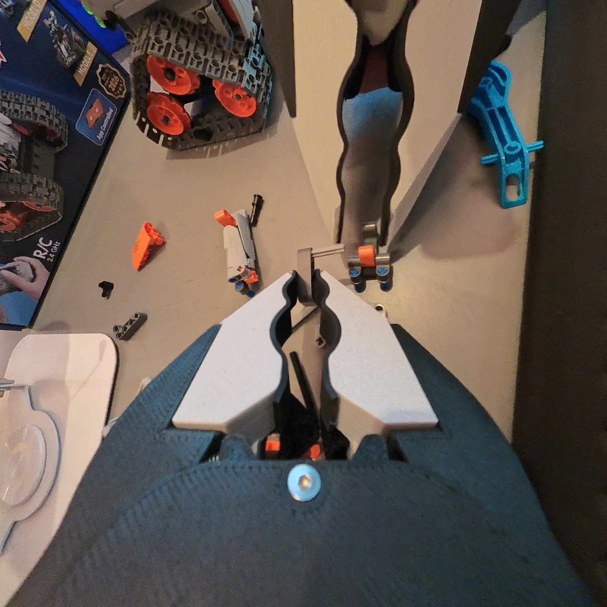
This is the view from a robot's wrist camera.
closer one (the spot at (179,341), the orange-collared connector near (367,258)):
orange-collared connector near (367,258)
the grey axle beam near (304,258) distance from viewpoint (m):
0.145
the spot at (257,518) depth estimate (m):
0.045
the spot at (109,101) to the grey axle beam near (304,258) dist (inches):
13.6
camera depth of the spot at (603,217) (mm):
113
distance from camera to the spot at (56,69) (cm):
26.1
